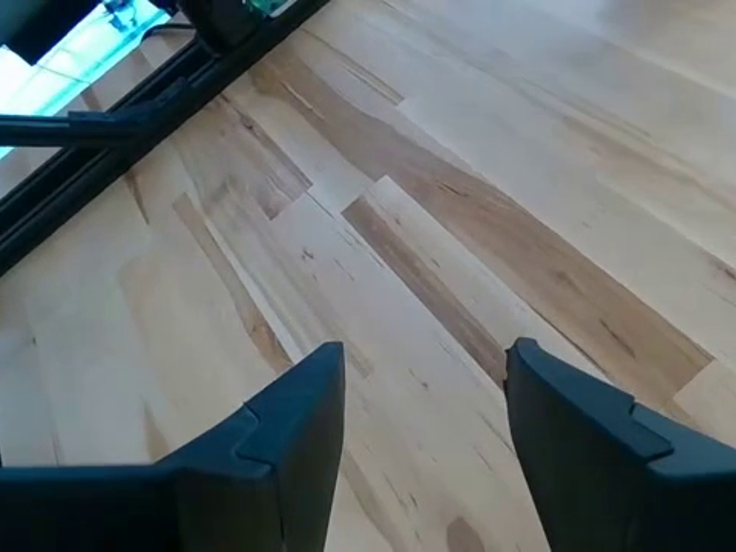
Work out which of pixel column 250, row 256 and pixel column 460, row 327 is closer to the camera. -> Pixel column 460, row 327, by the look of it.
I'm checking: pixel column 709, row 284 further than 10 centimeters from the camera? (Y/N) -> Y
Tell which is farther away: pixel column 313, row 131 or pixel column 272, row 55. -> Pixel column 272, row 55 lies farther out.
